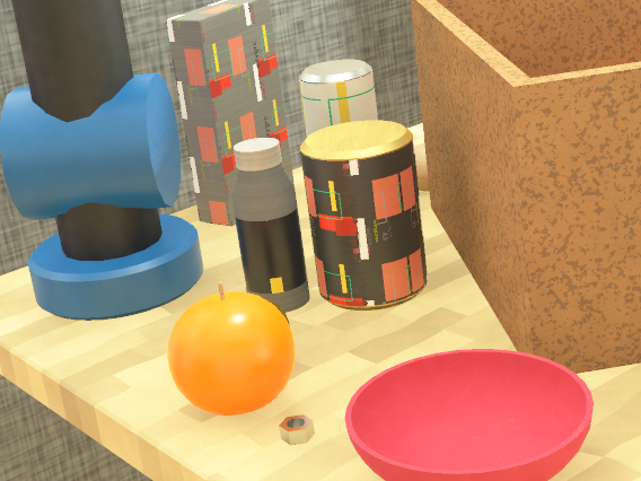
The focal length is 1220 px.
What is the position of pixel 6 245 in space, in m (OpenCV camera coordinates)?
(-0.297, 0.005, 1.150)

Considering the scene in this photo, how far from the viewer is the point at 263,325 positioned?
0.665 meters

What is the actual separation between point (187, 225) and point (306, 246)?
9.2 centimetres

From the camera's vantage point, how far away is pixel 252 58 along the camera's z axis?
97.5 centimetres

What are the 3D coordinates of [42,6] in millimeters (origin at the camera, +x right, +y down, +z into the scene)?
(-180, -151, 784)

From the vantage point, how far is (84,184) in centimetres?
81.7

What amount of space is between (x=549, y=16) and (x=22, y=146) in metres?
0.397

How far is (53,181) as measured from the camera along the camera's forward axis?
817 mm

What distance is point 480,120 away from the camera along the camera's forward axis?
720mm

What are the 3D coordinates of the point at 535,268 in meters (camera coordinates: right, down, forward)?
(0.116, 0.015, 0.661)

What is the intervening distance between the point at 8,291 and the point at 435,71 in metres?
0.355

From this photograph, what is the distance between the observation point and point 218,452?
655mm

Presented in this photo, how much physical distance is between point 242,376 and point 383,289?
0.532 feet

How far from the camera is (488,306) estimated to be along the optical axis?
30.79 inches

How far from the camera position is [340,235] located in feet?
2.558

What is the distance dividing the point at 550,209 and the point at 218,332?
0.190 m

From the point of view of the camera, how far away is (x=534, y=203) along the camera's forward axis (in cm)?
64.8
